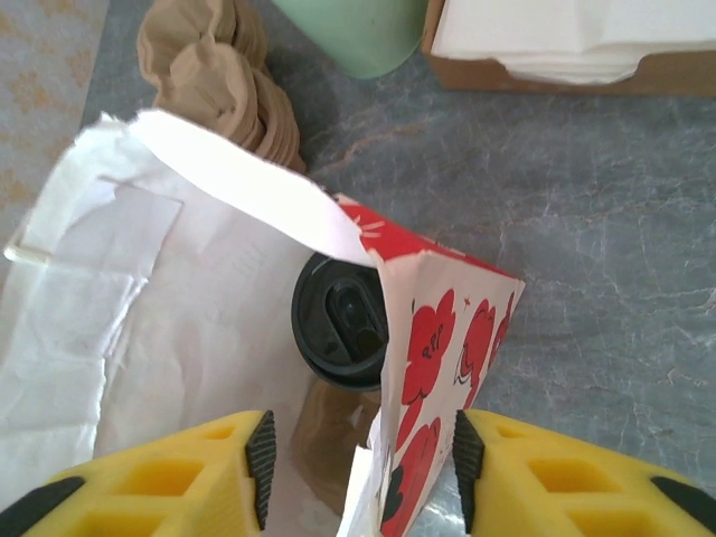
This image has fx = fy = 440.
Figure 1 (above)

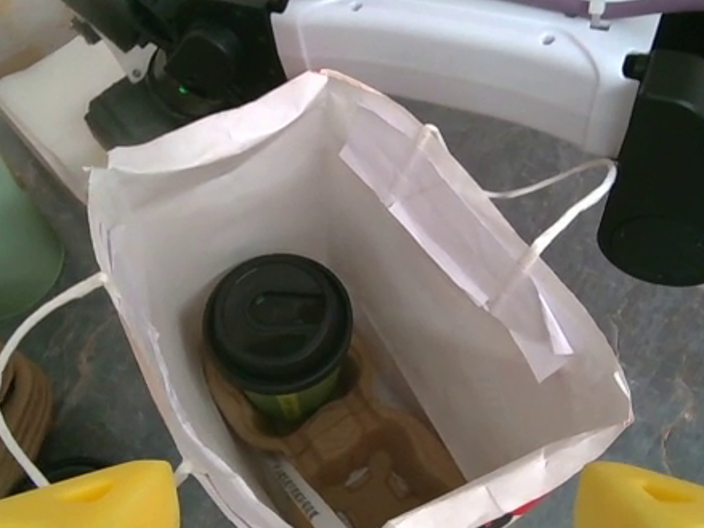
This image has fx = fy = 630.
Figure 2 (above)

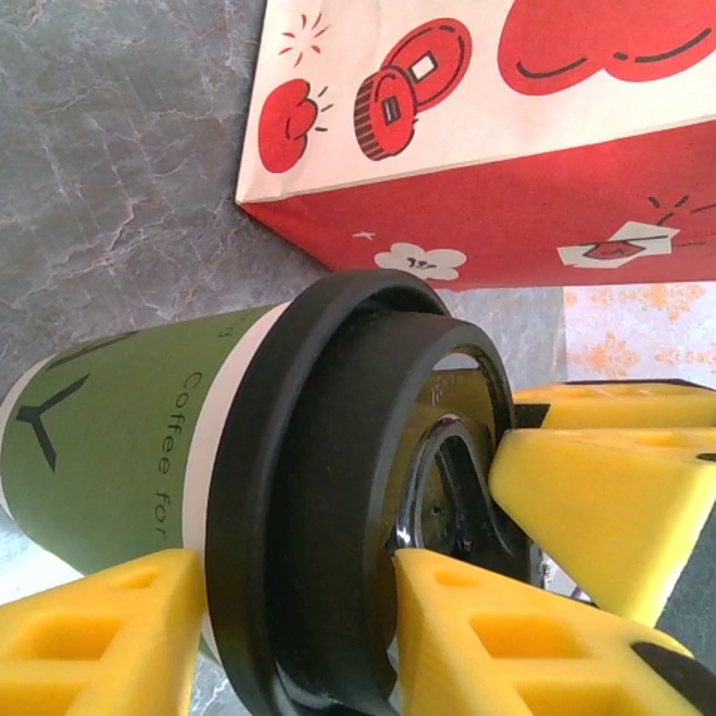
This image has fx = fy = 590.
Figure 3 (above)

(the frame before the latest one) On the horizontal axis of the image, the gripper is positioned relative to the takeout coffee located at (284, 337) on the right.
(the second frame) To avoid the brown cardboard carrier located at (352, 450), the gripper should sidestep right.
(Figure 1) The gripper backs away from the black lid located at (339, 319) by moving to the right.
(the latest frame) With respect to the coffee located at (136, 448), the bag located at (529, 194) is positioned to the right in the frame.
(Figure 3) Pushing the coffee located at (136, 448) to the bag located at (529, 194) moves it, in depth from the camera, farther
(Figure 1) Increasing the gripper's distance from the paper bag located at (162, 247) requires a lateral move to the right.
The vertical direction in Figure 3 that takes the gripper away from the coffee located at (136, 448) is down.
